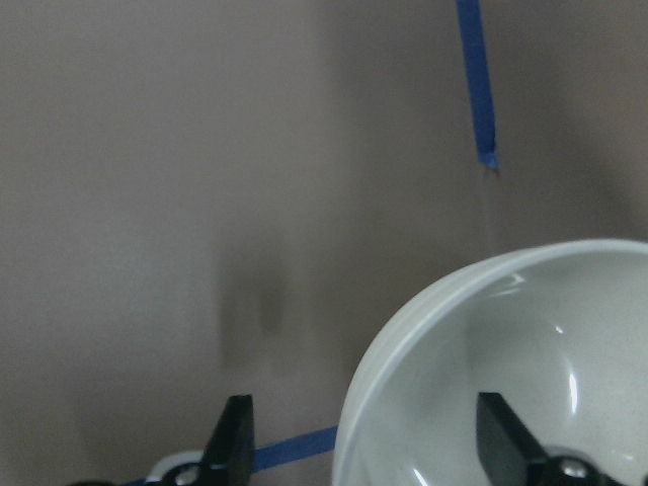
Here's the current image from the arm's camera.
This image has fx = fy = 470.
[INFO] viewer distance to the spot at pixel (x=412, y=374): 0.194 meters
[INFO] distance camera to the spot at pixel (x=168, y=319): 0.194 meters
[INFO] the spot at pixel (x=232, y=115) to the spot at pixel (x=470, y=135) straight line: 0.100 meters
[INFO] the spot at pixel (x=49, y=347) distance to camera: 0.188 meters
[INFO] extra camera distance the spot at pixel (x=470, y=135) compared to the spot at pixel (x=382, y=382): 0.029 meters
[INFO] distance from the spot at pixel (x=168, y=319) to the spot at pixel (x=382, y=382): 0.090 meters
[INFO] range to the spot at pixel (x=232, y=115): 0.187 meters
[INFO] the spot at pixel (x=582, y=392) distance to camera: 0.193 meters
